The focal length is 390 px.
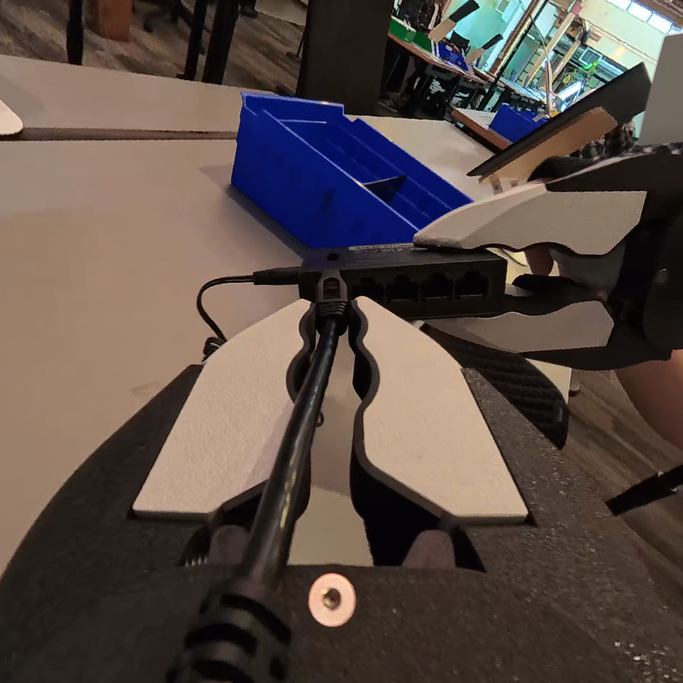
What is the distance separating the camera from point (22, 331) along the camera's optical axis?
238 millimetres

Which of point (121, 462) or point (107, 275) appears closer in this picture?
point (121, 462)

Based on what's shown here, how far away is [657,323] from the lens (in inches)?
7.02

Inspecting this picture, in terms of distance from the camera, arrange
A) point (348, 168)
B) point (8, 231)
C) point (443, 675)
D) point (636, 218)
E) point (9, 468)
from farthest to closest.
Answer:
point (348, 168) > point (8, 231) > point (9, 468) > point (636, 218) > point (443, 675)

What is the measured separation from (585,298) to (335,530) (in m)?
0.191

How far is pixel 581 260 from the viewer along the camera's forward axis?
196 mm

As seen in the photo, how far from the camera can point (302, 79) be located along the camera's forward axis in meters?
1.108

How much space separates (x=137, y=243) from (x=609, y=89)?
804 mm

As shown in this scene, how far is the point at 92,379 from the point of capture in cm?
23.9

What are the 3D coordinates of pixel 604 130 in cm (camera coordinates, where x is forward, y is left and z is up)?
(82.0, -56.0, 45.5)

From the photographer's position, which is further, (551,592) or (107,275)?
(107,275)

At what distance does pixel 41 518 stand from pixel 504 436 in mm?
83

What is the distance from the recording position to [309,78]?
1.101m

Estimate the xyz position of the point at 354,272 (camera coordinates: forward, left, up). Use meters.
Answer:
(0.150, -0.005, 0.028)

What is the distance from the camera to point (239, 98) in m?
0.692

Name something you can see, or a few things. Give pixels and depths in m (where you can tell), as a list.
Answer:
- black ethernet cord (314, 391)
- grey table (48, 240): 0.292 m
- blue bin (324, 175): 0.390 m
- black switch (425, 265): 0.153 m
- plug (330, 288): 0.139 m

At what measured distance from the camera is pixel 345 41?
3.812 ft

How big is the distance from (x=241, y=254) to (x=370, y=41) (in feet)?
4.194
